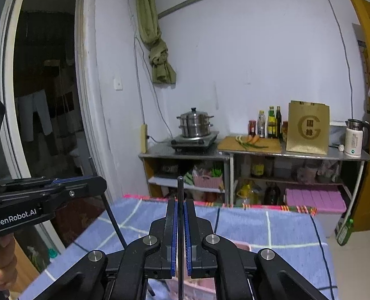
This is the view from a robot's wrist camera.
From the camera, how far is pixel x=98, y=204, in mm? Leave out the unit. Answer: 1893
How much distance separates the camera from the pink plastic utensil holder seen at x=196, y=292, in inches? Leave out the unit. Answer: 9.1
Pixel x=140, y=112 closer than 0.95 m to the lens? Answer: No.
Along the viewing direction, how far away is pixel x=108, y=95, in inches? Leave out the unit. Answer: 44.7
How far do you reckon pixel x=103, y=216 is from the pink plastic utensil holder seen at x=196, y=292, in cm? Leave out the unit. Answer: 51.3
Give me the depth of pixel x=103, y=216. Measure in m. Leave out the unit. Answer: 0.609
